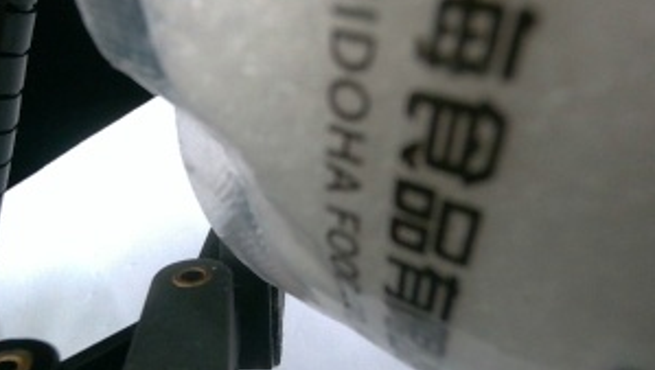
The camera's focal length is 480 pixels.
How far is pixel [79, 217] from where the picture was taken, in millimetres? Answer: 305 millimetres
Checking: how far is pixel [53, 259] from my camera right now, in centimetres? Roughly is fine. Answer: 29 centimetres
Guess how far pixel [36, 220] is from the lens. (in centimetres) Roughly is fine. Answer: 31 centimetres
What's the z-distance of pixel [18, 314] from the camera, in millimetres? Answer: 264 millimetres
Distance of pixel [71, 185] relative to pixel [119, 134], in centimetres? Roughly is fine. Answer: 5 centimetres
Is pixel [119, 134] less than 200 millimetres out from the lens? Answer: No
